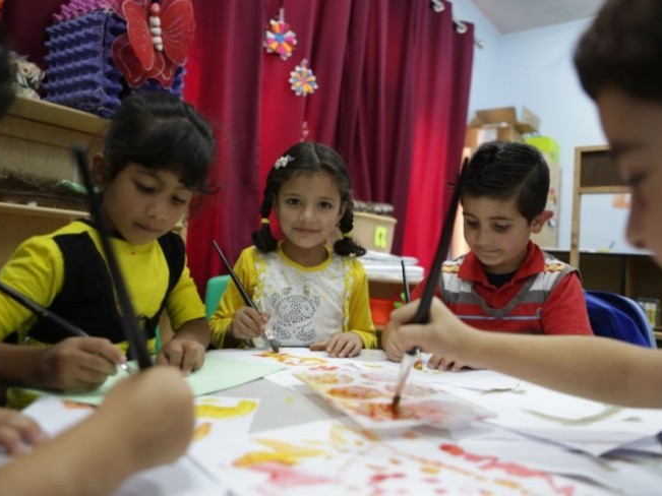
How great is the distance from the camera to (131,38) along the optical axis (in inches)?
60.3

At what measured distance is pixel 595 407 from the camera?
649 mm

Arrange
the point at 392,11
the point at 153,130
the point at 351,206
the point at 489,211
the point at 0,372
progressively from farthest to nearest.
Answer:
the point at 392,11, the point at 351,206, the point at 489,211, the point at 153,130, the point at 0,372

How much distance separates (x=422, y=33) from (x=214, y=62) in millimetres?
1527

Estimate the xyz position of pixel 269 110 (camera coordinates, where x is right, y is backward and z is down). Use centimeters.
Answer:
(-26, -228, -60)

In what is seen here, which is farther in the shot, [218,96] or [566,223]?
[566,223]

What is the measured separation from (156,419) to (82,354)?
276 millimetres

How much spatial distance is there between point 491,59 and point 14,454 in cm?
417

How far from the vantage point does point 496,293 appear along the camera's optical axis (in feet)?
3.84

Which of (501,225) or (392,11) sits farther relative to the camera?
(392,11)

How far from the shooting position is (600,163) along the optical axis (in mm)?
2730

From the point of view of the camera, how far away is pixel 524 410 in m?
0.63

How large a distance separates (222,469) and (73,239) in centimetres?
57

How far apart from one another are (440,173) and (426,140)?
228 millimetres

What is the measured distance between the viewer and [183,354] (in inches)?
29.8

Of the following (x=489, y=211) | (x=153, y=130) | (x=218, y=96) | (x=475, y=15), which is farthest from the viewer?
(x=475, y=15)

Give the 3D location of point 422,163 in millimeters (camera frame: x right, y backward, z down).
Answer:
(566, -3234, -524)

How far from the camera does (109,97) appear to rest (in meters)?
1.61

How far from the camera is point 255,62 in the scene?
6.86ft

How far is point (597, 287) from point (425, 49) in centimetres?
177

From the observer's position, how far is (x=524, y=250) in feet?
3.89

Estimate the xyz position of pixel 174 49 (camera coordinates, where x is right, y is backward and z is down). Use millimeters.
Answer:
(-499, -1697, -635)

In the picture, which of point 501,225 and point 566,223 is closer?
point 501,225
